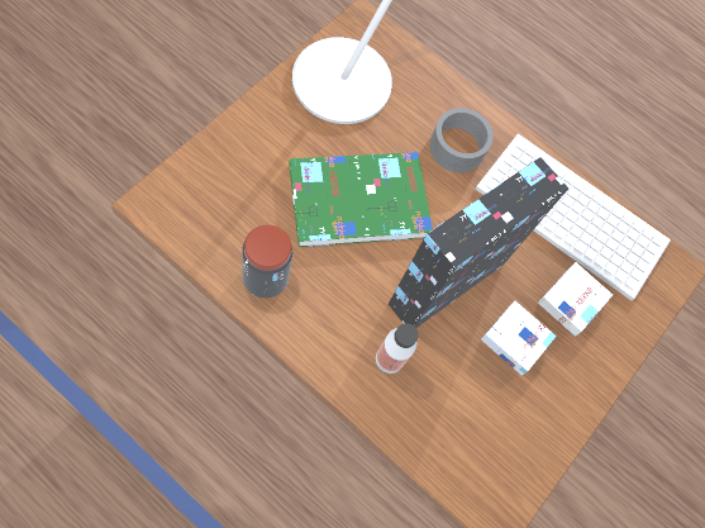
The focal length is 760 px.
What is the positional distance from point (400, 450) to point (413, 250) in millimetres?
304

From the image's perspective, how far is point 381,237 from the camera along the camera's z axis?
1167 millimetres

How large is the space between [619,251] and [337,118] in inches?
19.59

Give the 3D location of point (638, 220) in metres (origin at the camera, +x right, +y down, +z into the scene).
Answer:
(0.464, -0.070, 1.236)

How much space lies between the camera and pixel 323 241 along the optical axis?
1.150 metres

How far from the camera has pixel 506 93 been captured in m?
2.246

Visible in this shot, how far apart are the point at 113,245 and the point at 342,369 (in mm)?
1026

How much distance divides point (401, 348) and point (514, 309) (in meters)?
0.223

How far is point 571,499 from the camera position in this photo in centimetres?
183.1

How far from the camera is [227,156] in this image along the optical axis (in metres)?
1.196

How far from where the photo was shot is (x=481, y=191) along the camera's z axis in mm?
1226

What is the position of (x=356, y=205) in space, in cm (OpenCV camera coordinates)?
(0.6, -9.0, 117.0)

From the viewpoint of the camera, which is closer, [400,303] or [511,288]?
[400,303]

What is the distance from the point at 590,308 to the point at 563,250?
0.349 feet

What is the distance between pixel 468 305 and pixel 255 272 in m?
0.338

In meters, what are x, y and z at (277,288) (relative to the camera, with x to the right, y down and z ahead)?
(-0.107, 0.034, 1.087)

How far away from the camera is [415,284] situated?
101.0cm

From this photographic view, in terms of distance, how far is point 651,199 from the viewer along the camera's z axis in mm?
2175

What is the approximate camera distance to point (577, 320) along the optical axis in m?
1.142
